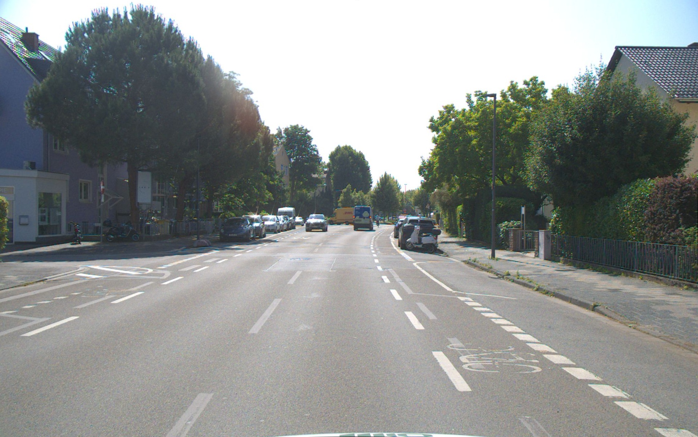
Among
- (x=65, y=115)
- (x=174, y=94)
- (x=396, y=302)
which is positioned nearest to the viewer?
(x=396, y=302)

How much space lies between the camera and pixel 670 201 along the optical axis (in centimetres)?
1432

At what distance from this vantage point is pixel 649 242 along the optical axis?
14997mm

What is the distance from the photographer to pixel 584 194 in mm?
19780

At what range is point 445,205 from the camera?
47908mm

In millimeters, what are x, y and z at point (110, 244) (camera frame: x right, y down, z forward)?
(-12225, 1388, 29384)

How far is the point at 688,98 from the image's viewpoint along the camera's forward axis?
86.2 ft

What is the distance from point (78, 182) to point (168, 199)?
1896cm

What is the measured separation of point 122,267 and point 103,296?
714 cm

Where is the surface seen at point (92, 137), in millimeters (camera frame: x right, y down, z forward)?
(-12888, -3604, 28838)

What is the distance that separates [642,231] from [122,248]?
70.8 ft

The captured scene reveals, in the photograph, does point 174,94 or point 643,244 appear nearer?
point 643,244

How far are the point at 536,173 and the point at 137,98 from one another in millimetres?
22169

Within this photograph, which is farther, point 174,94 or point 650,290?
point 174,94

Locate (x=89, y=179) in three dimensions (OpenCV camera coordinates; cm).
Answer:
(-1751, -225, 3880)

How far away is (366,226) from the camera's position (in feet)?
213

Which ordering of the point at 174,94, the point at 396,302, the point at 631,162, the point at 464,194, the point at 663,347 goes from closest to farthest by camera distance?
the point at 663,347 < the point at 396,302 < the point at 631,162 < the point at 174,94 < the point at 464,194

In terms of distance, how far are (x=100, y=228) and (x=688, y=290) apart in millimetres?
36787

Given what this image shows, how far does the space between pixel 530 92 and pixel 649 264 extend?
2099 cm

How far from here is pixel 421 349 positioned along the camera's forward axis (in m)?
6.69

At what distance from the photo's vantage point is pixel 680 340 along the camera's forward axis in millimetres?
8033

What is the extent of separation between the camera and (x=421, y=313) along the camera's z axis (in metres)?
9.31

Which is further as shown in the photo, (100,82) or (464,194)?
(464,194)
